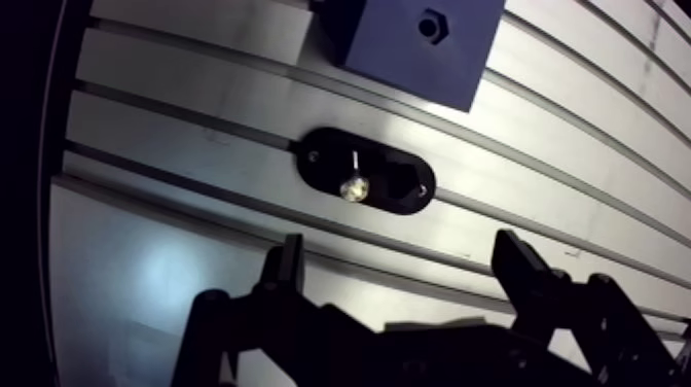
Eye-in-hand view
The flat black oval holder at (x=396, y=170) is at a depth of 276 millimetres.
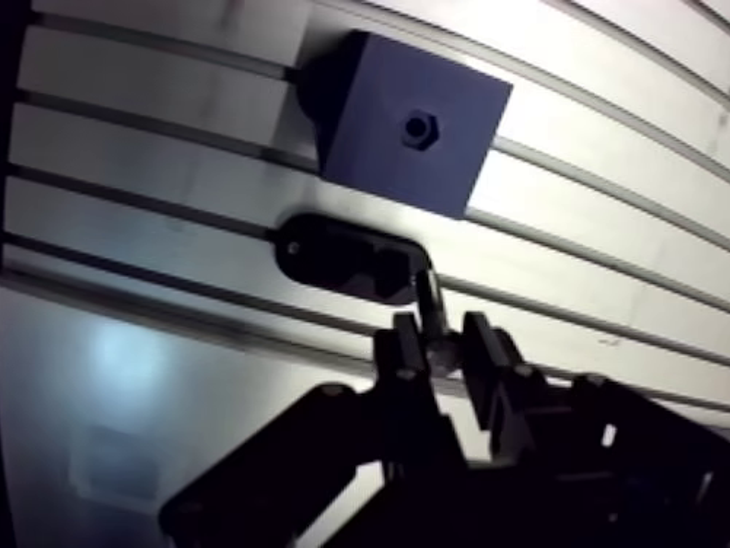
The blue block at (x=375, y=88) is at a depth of 247 millimetres.
